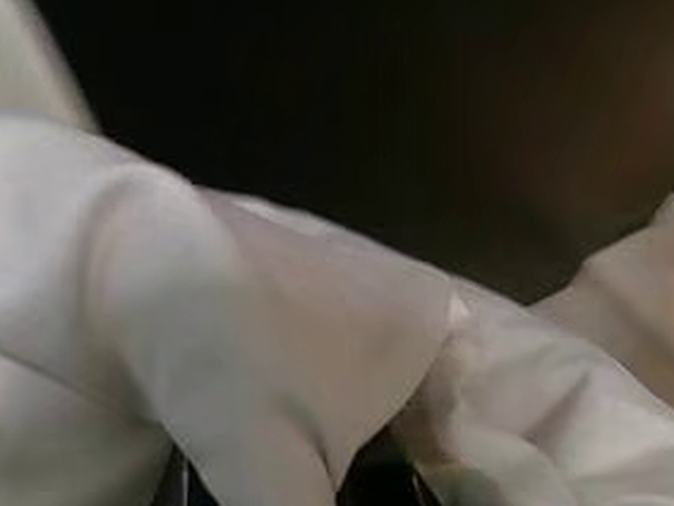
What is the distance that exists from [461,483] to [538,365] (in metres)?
0.027

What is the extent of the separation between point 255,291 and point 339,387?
11mm

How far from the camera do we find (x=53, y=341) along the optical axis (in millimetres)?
87

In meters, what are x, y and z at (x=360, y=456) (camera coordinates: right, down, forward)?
(0.002, 0.016, 0.079)

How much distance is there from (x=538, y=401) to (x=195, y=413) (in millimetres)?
53

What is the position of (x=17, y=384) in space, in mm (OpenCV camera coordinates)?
(-31, 13, 90)

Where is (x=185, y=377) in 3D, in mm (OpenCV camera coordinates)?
(-12, 10, 75)

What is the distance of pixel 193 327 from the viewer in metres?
0.077

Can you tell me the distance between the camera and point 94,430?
0.090 m

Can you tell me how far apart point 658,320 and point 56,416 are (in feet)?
3.293

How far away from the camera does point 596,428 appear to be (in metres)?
0.116

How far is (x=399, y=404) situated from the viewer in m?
0.090

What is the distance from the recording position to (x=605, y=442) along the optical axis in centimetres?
11.6

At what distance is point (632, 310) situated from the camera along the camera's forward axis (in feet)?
3.445

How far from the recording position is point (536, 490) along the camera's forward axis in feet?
0.314

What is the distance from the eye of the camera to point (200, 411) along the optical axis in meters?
0.074
